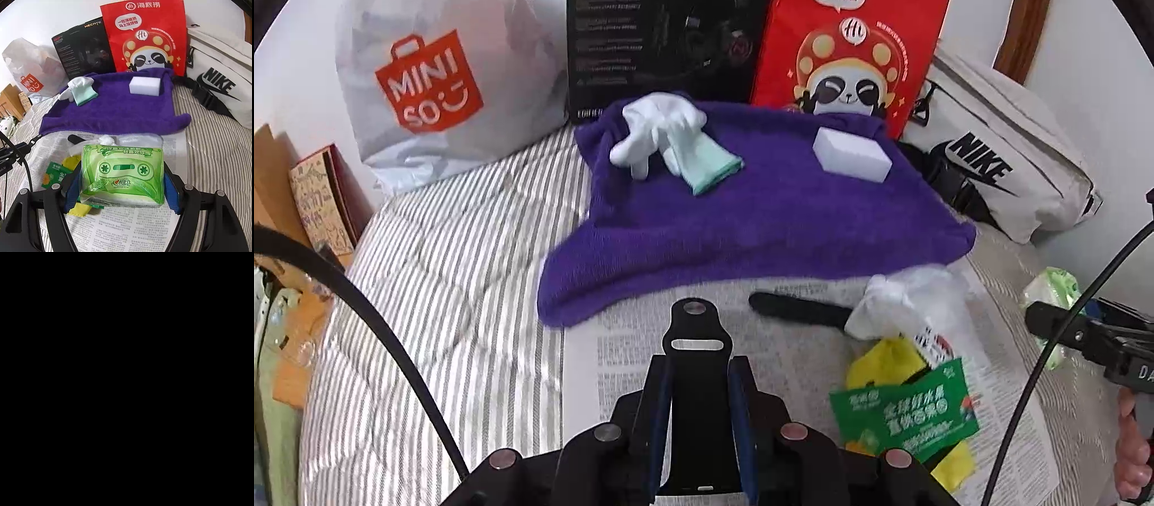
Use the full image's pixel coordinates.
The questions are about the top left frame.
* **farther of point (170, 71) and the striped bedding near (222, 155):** Point (170, 71)
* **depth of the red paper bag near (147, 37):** 10.4 inches
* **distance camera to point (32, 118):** 14.7 inches
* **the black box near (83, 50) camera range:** 12.9 inches
